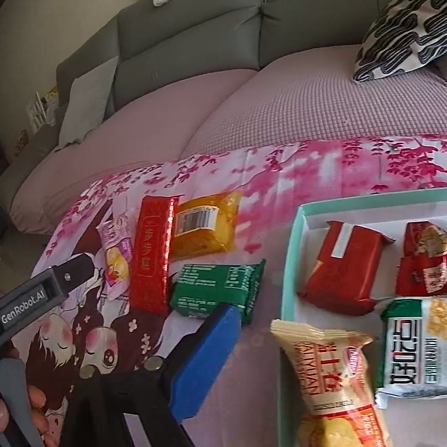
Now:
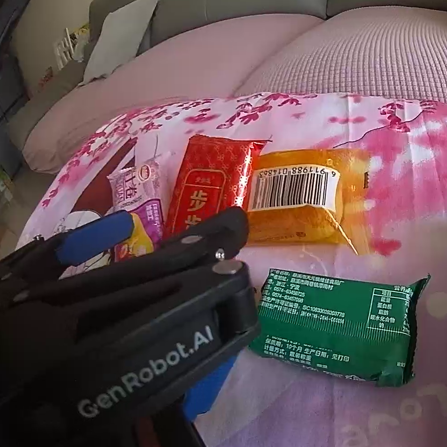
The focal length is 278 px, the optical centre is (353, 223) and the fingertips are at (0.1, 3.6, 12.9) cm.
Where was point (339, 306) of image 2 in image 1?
[213, 278]
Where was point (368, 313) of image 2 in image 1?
[226, 280]
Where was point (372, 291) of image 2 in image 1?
[229, 269]
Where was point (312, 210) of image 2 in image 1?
[202, 231]
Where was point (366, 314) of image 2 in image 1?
[225, 280]
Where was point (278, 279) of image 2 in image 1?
[187, 268]
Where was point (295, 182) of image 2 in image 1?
[194, 217]
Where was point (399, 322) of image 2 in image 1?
[240, 283]
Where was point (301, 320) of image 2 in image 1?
[195, 286]
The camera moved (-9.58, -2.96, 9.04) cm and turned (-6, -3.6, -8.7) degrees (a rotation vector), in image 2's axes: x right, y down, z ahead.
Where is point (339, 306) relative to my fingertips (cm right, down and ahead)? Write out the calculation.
Match in image 1: (213, 278)
Lens distortion: too large to triangulate
Depth ≈ 11.5 cm
Right of the camera = (x - centre x) × depth / focal length = (339 - 353) × 11.5 / 278 = -0.6 cm
Down from the camera = (y - centre y) × depth / focal length = (306 - 223) × 11.5 / 278 = 3.4 cm
From the fingertips = (right, down, depth) - fingertips = (-0.6, 3.4, 11.5) - (0.1, 3.6, 12.9) = (-0.7, -0.2, -1.4) cm
Between the fingers? yes
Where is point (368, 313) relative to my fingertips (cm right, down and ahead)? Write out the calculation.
Match in image 1: (226, 280)
Lens distortion: too large to triangulate
Depth ≈ 11.3 cm
Right of the camera = (x - centre x) × depth / focal length = (368 - 353) × 11.3 / 278 = 0.6 cm
Down from the camera = (y - centre y) × depth / focal length = (313 - 223) × 11.3 / 278 = 3.7 cm
From the fingertips = (right, down, depth) - fingertips = (0.6, 3.7, 11.3) - (0.1, 3.6, 12.9) = (0.5, 0.1, -1.6) cm
Between the fingers? yes
